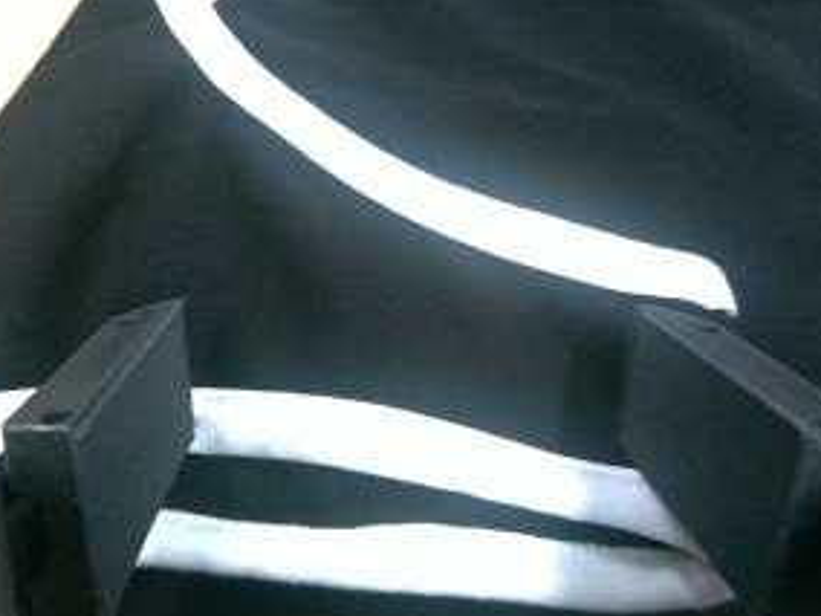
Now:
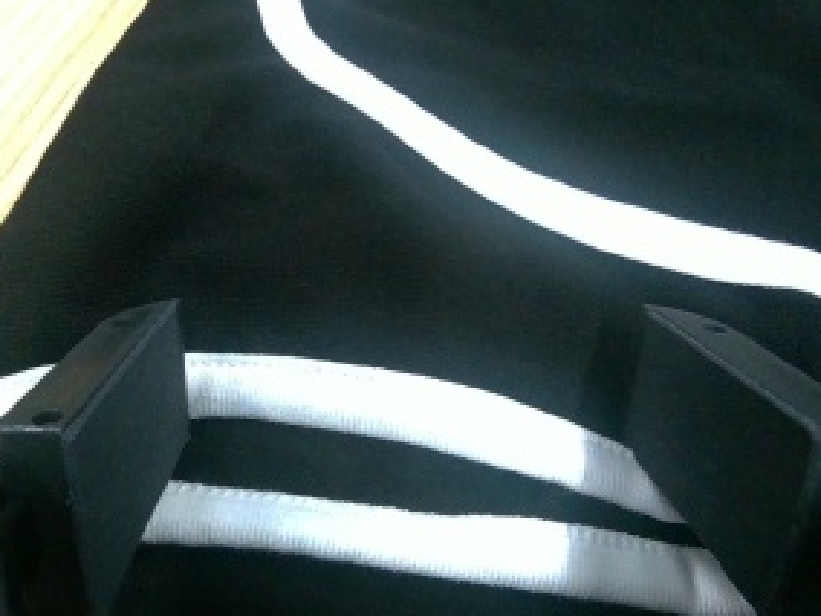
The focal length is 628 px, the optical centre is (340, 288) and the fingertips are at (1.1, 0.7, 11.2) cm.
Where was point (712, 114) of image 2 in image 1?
[610, 122]
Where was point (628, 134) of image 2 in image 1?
[536, 144]
